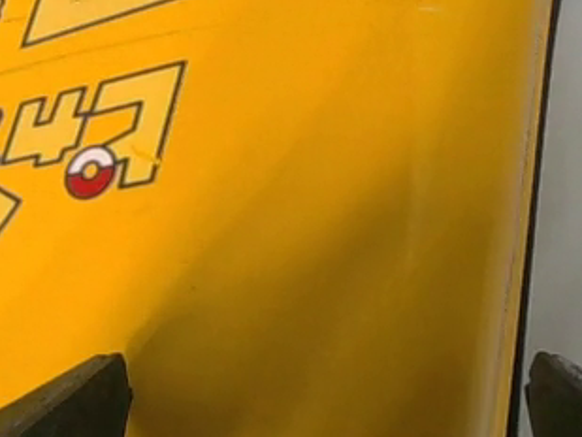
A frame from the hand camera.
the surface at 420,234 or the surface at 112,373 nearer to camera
The surface at 112,373.
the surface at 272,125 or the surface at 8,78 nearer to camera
The surface at 272,125.
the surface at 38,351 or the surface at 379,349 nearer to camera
The surface at 379,349.
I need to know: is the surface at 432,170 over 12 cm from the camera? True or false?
True.
